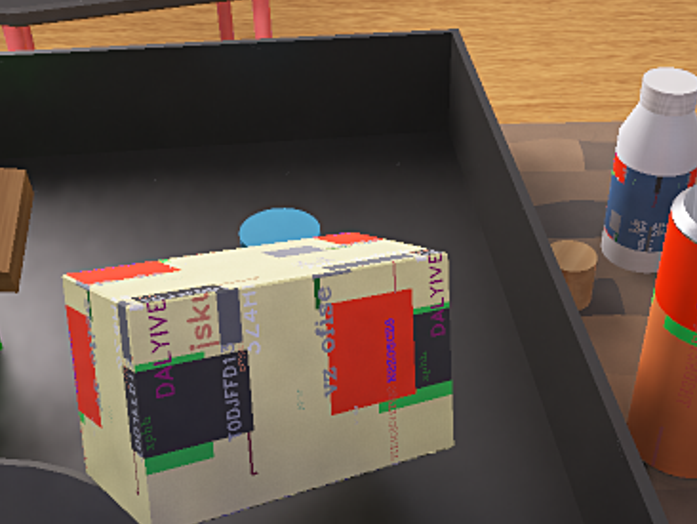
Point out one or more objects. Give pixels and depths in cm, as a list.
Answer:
- box (258, 372): 36.4 cm

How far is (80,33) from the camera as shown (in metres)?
2.589

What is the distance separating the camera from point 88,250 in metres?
0.609

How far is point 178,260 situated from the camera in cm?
41.4

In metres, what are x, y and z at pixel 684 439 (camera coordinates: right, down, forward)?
(0.148, 0.078, 0.440)

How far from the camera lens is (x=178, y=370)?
348 mm

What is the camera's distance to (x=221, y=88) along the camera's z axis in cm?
67.7

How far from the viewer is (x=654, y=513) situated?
351mm

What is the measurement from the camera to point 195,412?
0.354 meters

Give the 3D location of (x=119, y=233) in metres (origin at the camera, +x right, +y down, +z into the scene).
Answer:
(-0.136, -0.017, 0.622)

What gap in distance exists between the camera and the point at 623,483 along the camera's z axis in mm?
378

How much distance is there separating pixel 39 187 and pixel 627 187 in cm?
36.4
